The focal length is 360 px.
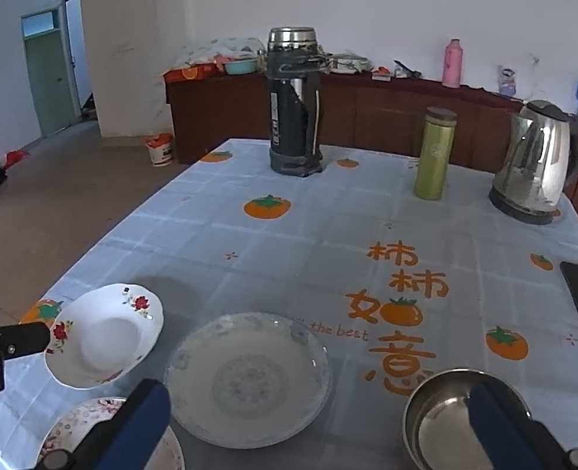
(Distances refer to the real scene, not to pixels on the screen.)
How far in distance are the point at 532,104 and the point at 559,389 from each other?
21.11 inches

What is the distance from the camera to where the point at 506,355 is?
1.206 feet

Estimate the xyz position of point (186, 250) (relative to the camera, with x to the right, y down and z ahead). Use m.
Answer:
(-0.172, 0.022, 0.585)

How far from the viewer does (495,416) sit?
0.079 metres

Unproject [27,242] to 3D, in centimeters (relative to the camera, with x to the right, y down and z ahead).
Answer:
(-203.9, -1.1, 226.8)

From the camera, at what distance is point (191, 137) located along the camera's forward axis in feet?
9.727

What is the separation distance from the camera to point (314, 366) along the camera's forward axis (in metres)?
0.365

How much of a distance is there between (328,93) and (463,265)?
2.081 meters

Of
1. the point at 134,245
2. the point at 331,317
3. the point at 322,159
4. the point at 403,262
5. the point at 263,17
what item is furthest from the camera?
the point at 263,17

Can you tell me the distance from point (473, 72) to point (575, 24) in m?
0.943

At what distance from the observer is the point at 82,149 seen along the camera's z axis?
4.005 meters

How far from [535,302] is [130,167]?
136.59 inches

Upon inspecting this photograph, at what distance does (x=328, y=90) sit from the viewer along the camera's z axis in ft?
7.614

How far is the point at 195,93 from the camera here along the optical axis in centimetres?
269.0

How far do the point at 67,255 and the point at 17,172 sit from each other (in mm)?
2962

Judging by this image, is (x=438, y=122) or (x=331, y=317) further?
(x=438, y=122)

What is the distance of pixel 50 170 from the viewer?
3.563m

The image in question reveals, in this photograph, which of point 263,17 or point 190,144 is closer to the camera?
point 263,17

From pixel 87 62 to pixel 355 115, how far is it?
323.2 centimetres

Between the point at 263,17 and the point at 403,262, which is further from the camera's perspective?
the point at 263,17

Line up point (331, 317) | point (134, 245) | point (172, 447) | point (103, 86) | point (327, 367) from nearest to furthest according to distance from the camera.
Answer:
point (172, 447)
point (327, 367)
point (331, 317)
point (134, 245)
point (103, 86)

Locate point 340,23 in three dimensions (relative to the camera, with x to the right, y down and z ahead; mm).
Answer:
(351, -1615, 2382)

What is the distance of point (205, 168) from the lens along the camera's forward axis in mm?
871
